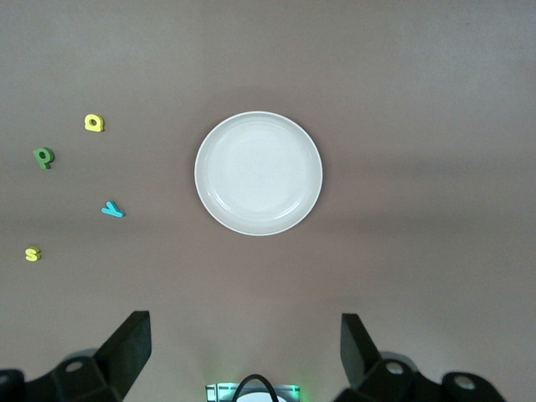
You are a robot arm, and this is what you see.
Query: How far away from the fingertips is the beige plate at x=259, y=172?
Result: 0.37 m away.
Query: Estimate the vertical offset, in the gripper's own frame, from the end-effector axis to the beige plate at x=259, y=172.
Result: Move the gripper 0.07 m up.
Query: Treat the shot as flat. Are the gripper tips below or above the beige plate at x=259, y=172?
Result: The gripper tips appear below the beige plate at x=259, y=172 in the shot.
